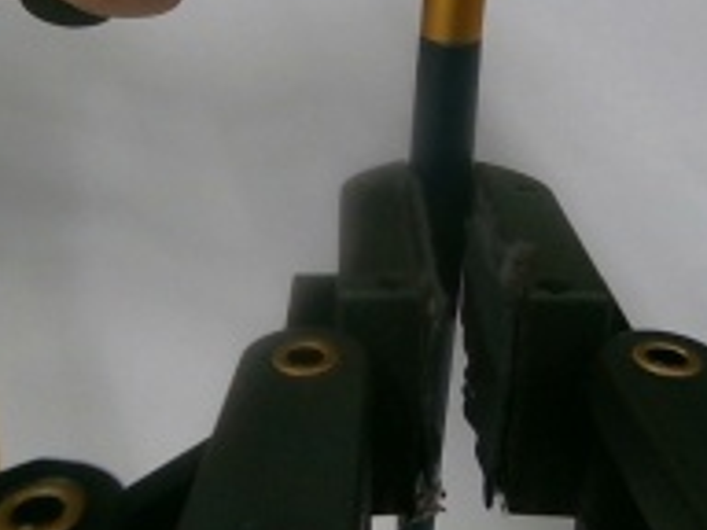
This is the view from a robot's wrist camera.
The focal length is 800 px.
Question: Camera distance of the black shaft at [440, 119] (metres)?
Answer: It's roughly 0.086 m from the lens.

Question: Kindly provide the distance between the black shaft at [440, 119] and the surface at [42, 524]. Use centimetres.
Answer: Around 5.4 cm, point to point.

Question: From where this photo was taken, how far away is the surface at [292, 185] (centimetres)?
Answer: It's about 33.1 cm away.

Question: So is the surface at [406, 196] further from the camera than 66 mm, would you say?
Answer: yes

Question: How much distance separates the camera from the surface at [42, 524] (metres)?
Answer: The surface at [42, 524] sits about 0.060 m away.

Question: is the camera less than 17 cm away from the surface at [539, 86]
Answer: no

